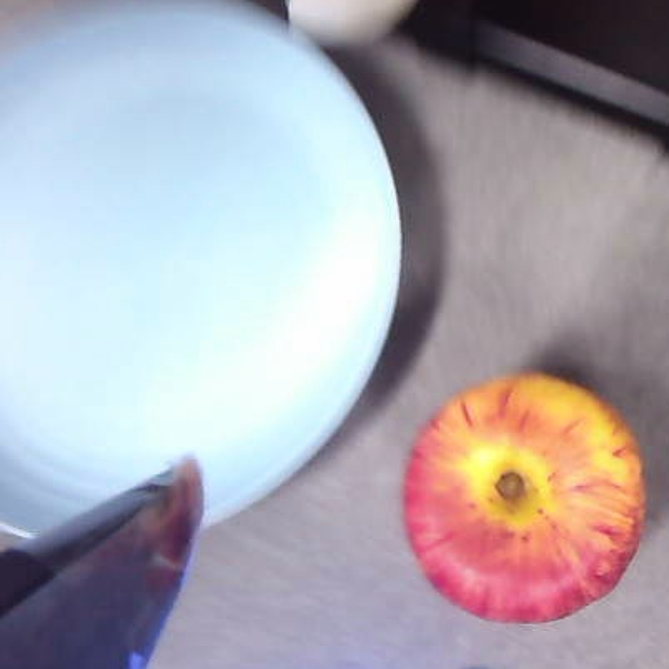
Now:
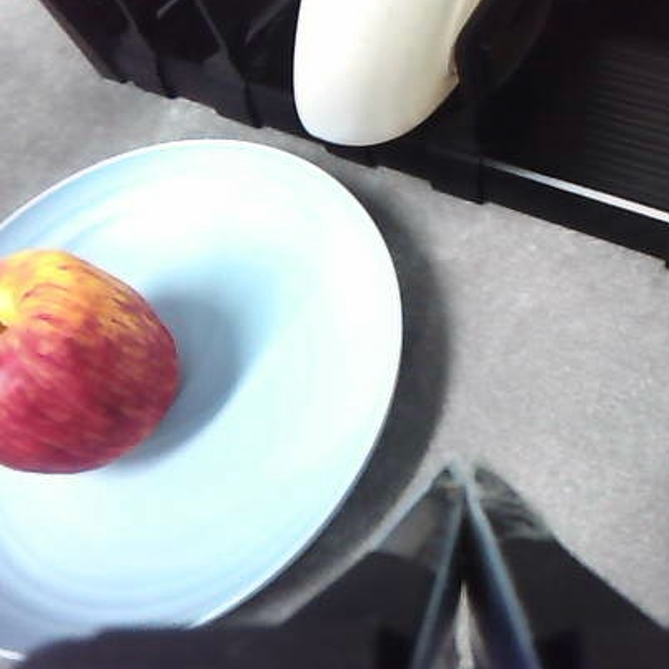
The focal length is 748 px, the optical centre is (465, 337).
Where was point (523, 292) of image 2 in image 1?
[518, 177]
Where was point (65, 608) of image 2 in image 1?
[96, 494]
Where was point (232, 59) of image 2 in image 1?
out of view
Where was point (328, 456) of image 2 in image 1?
[334, 349]
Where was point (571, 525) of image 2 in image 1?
hidden
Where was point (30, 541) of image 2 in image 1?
[46, 431]
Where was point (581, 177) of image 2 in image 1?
[580, 48]
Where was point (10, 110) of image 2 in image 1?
out of view
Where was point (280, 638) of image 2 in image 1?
on the gripper
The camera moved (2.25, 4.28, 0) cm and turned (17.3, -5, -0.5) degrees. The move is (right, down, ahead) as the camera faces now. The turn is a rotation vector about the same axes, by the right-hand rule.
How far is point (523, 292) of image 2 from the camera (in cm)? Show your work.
Same point in image 1: (518, 177)
Lens distortion: small
Corrected for the turn = (518, 177) rotated by (-17.3, 5, 0.5) degrees = (584, 406)
Parallax in y = 406 - 292 = 114 px
Pixels from centre = 406 - 337 = 69 px
Depth = (focal length · move down - pixels from centre · move ahead) / parallax = (748 · 4.28 - 69 · 0) / 114 = (3201.44 - 0) / 114 = 3201.44 / 114 = 28.1 cm
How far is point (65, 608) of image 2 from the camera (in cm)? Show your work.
Same point in image 1: (96, 494)
Lens distortion: small
Corrected for the turn = (96, 494) rotated by (-17.3, 5, 0.5) degrees = (135, 738)
Parallax in y = 738 - 608 = 130 px
Pixels from centre = 738 - 337 = 401 px
Depth = (focal length · move down - pixels from centre · move ahead) / parallax = (748 · 4.28 - 401 · 0) / 130 = (3201.44 - 0) / 130 = 3201.44 / 130 = 24.6 cm
